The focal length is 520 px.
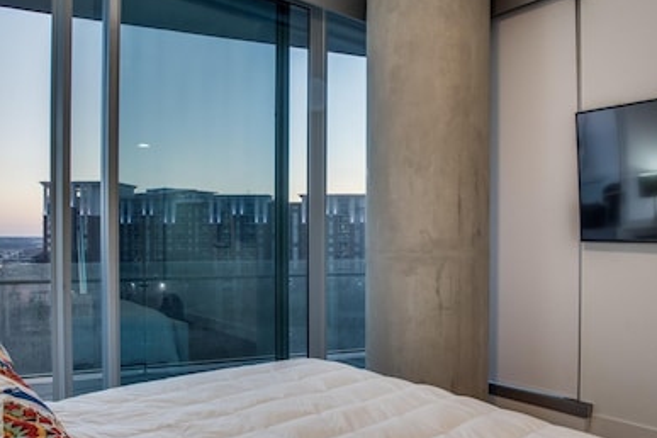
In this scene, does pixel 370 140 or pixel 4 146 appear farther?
pixel 370 140

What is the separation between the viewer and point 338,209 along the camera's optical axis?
3.75 m

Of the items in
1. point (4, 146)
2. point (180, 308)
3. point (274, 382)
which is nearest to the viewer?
point (274, 382)

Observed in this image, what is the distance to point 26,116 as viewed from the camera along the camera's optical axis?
266 cm

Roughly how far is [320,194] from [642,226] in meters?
2.00

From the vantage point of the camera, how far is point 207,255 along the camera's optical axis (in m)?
3.19

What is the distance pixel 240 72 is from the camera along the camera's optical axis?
3370 millimetres

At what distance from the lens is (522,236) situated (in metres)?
3.42

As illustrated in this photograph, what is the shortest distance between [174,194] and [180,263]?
1.31ft

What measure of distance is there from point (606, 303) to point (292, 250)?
200 cm

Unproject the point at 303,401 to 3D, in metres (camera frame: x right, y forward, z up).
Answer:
(-0.08, 1.75, -0.62)

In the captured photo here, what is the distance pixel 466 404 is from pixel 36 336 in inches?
84.6

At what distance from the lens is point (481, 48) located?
321cm

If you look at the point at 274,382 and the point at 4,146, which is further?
the point at 4,146

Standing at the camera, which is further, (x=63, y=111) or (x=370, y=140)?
(x=370, y=140)

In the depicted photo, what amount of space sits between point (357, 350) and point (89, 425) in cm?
249

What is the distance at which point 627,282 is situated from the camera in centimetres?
288

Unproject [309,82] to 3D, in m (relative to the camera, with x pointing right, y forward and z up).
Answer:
(-0.11, 3.64, 0.92)

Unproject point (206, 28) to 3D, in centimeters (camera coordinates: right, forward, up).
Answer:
(-71, 327, 113)

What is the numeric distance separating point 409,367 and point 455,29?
2030 mm

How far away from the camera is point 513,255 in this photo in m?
3.46

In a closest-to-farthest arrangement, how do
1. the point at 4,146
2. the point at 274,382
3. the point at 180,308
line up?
the point at 274,382, the point at 4,146, the point at 180,308

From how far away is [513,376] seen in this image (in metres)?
3.42
